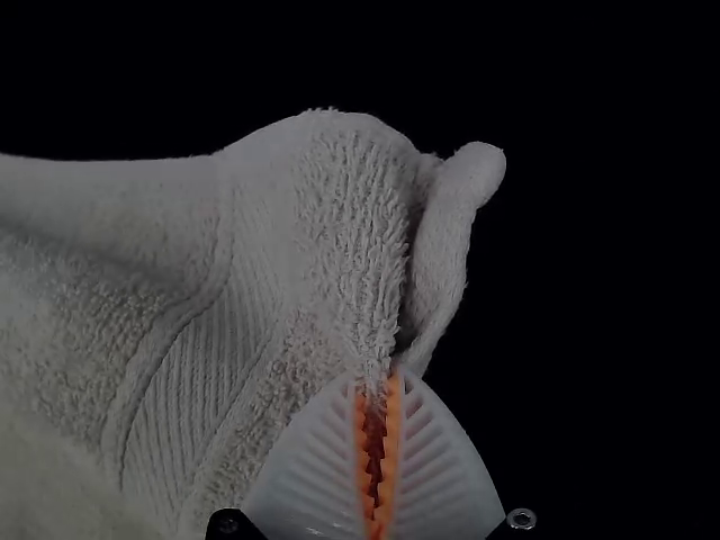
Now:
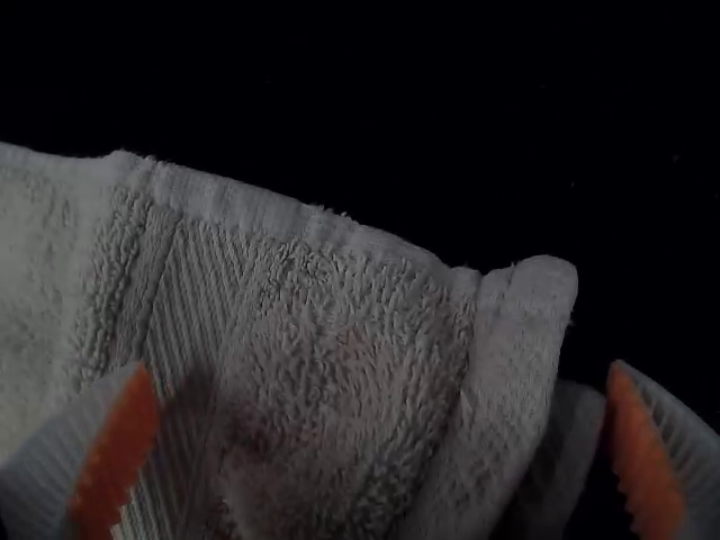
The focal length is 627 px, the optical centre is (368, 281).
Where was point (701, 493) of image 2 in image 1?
on the gripper
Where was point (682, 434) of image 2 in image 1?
on the gripper
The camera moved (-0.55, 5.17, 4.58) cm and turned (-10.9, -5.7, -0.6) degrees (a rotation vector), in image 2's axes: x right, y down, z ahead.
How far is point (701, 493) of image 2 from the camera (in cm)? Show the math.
Same point in image 1: it moves with the camera, so can't triangulate
Depth by eye ≈ 7.9 cm
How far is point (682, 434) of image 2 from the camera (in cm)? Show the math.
Same point in image 1: it moves with the camera, so can't triangulate
Depth by eye ≈ 9.1 cm
